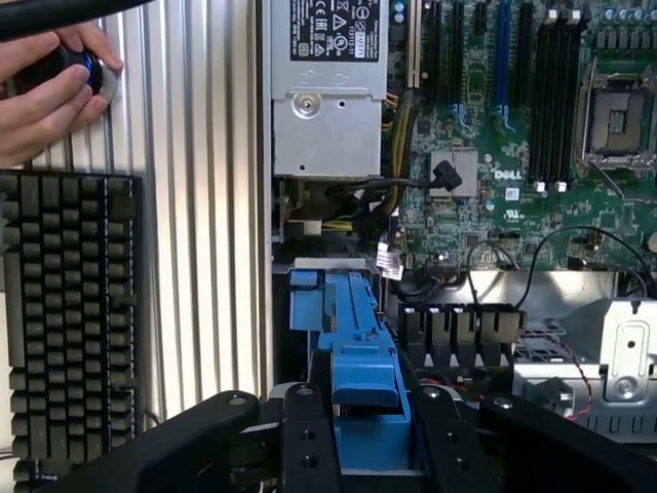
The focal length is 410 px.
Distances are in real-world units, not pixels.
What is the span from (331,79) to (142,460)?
209mm

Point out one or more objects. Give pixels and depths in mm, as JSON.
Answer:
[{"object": "disk", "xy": [360, 349], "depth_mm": 125}, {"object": "silver power supply", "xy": [325, 124], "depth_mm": 234}, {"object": "dark round knob", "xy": [94, 74], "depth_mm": 363}, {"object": "black keyboard", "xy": [67, 309], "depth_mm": 386}, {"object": "motherboard", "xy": [513, 196], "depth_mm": 389}]

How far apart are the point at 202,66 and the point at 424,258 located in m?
0.285

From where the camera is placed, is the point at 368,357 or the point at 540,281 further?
the point at 540,281

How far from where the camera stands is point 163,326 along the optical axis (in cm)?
42.6

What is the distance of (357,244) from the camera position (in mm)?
339

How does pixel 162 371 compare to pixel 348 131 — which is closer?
pixel 348 131

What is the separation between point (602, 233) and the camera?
0.383 metres

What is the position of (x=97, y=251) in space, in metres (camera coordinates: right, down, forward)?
(-0.217, 0.000, 0.376)

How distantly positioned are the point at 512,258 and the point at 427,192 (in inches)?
4.07

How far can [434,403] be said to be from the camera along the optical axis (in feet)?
0.339

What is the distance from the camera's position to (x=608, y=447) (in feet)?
0.279

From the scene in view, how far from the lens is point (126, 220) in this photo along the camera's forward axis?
383mm

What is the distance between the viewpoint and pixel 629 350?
327mm

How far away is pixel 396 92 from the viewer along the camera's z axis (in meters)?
0.341

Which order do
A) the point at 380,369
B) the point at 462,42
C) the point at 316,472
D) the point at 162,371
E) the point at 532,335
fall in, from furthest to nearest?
the point at 162,371
the point at 532,335
the point at 462,42
the point at 380,369
the point at 316,472

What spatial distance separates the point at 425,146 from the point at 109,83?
305mm

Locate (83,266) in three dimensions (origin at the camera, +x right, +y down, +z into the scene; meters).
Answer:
(-0.231, 0.015, 0.378)
